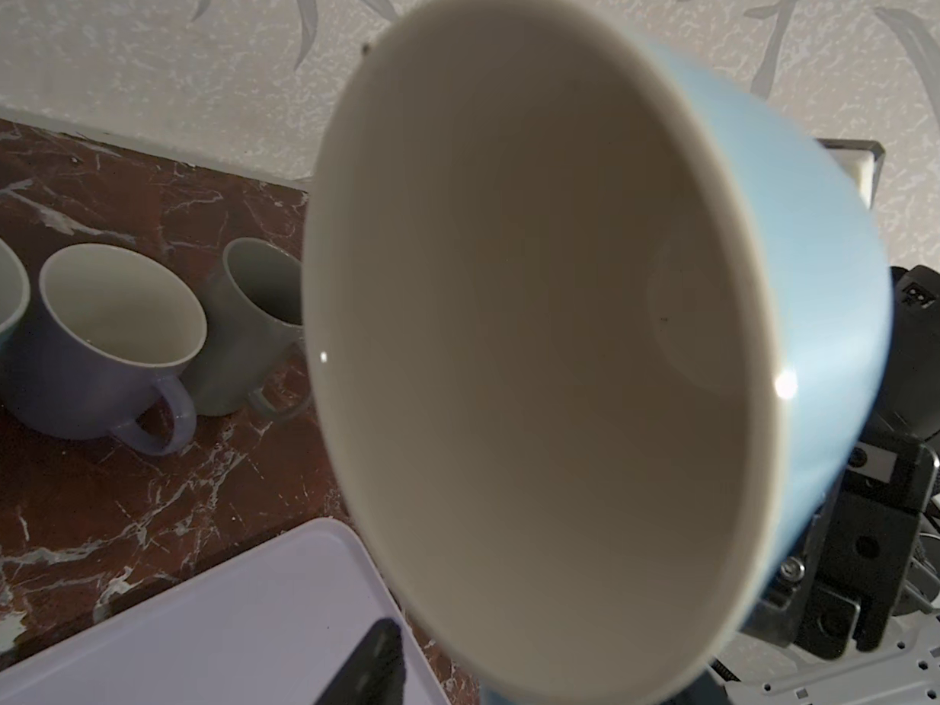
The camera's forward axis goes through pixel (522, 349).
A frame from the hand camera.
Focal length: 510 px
1. What translation, in millimeters, carries the fingertip point onto the purple mug? Express it along the camera axes: x right, y down, z forward.
(-267, -86, 244)
